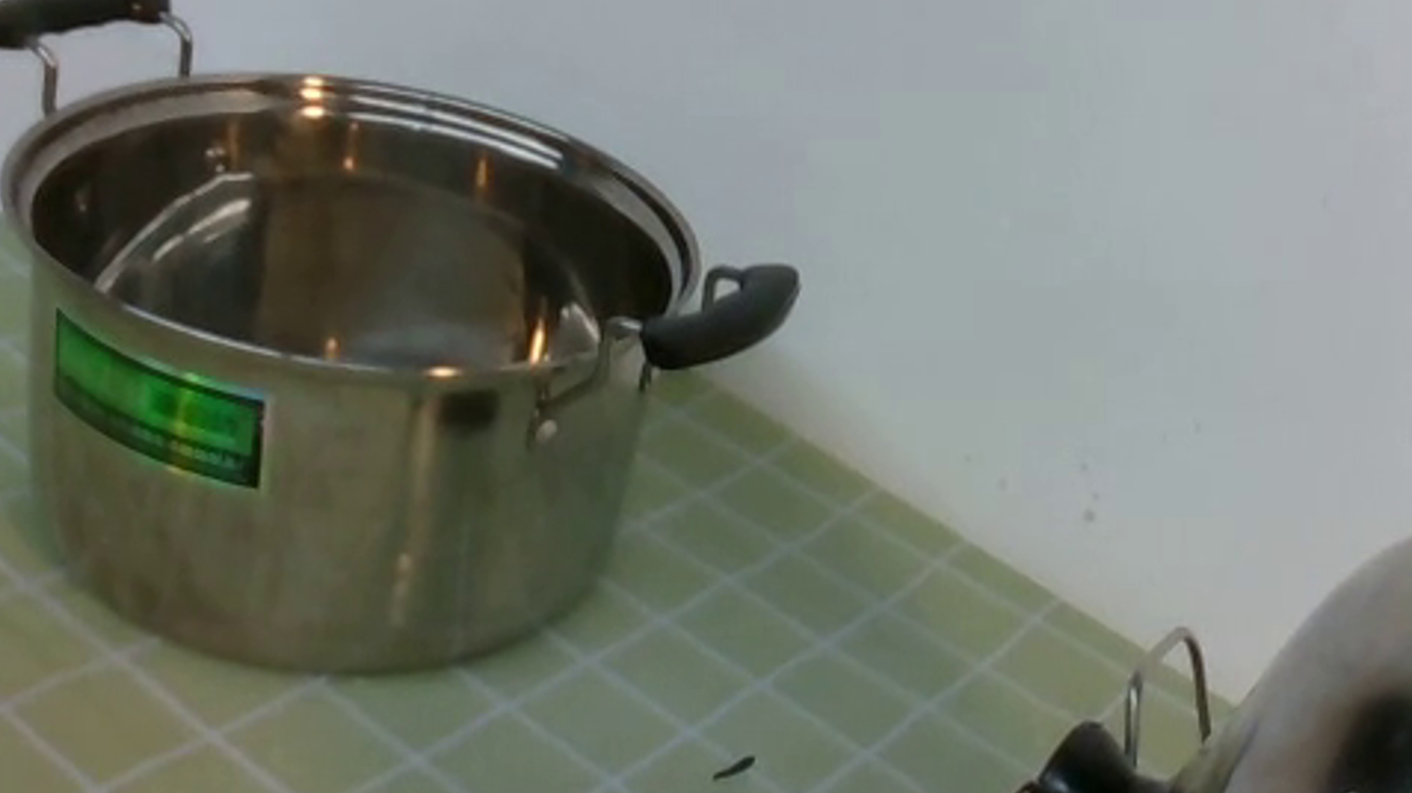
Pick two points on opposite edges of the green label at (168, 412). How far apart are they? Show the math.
Physical size ~ 7.0 cm
Edge pixels: (55, 363), (261, 453)
Size in pixels = sqrt((261 - 55)**2 + (453 - 363)**2) = 225 px
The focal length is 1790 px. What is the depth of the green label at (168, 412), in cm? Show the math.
Depth = focal length * physical size / size in pixels = 1790 * 7.0 / 225 = 55.7 cm
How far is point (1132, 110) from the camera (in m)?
0.683
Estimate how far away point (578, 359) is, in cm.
57.3
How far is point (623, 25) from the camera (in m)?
0.807
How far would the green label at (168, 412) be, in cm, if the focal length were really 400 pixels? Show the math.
Depth = focal length * physical size / size in pixels = 400 * 7.0 / 225 = 12.4 cm
